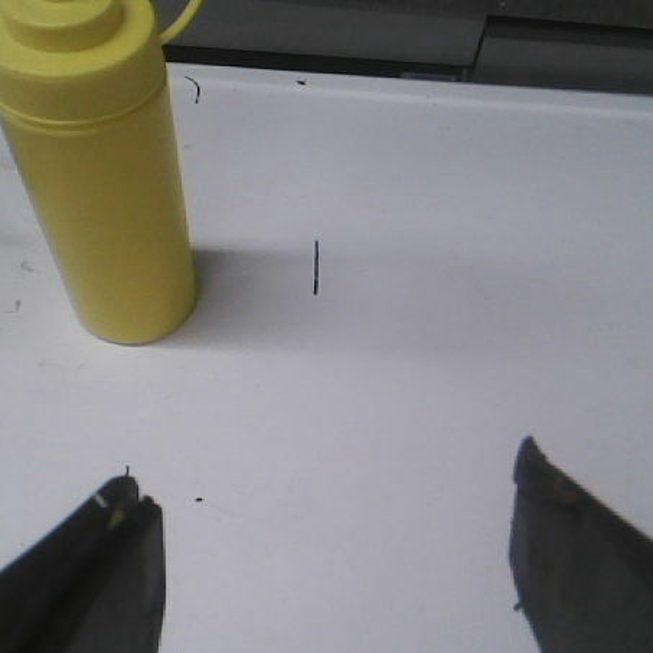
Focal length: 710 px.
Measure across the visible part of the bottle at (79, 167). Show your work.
Real span ≈ 5.8 cm
Endpoints: (22, 180), (175, 148)
Span in pixels = √((175 - 22)² + (180 - 148)²) = 156 px
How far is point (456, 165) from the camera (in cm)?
45.0
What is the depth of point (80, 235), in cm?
28.8
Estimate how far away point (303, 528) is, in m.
0.315
